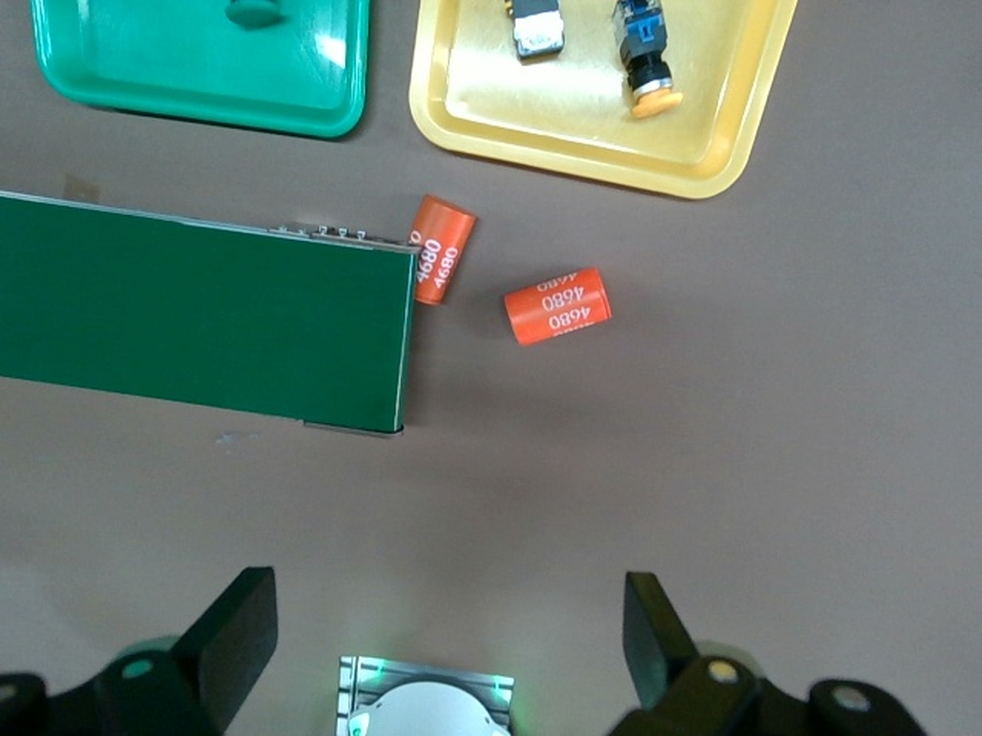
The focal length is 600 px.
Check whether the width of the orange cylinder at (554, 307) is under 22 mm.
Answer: No.
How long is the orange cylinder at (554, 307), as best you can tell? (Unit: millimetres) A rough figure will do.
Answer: Maybe 81 mm.
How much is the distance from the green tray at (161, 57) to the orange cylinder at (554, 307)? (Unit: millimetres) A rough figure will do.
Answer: My estimate is 373 mm.
